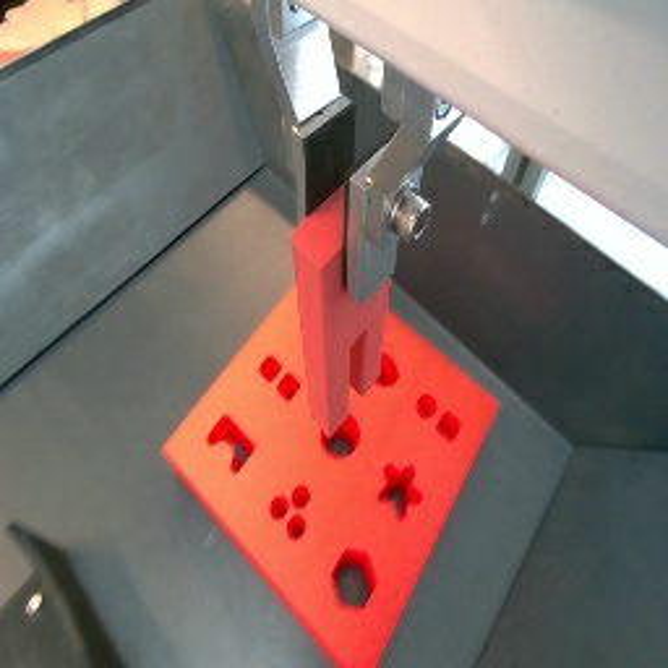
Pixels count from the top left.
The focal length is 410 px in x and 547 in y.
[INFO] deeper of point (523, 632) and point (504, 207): Point (504, 207)
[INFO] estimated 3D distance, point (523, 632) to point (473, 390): 6.4 inches
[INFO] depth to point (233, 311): 19.6 inches
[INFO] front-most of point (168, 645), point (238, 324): Point (168, 645)
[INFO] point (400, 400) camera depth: 15.7 inches
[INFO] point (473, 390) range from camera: 15.9 inches
